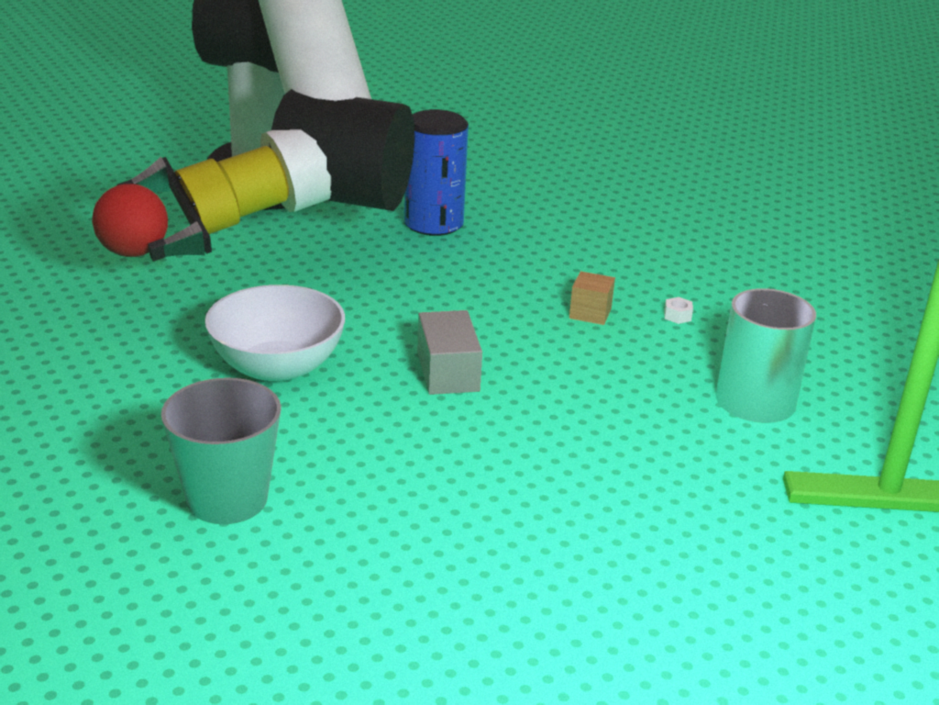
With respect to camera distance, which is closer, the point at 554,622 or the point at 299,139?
the point at 554,622

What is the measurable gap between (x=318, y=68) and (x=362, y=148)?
0.336 feet

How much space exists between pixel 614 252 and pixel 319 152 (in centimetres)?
34.9

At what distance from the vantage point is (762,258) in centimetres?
135.4

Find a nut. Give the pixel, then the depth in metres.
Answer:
[678,310], 1.219 metres

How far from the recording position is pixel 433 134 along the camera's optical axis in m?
1.299

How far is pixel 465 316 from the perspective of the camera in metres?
1.134

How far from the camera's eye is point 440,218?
53.11 inches

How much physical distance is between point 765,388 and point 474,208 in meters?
0.477

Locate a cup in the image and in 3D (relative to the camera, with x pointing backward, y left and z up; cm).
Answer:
(227, 466), at (-89.9, 17.2, -8.1)

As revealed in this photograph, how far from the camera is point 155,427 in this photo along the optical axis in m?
1.038

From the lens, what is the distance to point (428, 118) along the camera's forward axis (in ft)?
4.345

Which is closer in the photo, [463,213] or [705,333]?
[705,333]

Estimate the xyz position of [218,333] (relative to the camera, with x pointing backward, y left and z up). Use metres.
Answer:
(-1.116, 0.222, 0.017)

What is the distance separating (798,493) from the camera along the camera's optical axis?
984mm

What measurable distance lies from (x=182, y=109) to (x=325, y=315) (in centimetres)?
62.6

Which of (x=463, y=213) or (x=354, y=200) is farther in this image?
(x=463, y=213)

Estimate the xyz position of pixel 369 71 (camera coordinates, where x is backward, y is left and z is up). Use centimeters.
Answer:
(-180.7, 14.4, 40.3)

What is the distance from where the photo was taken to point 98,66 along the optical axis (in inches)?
69.74
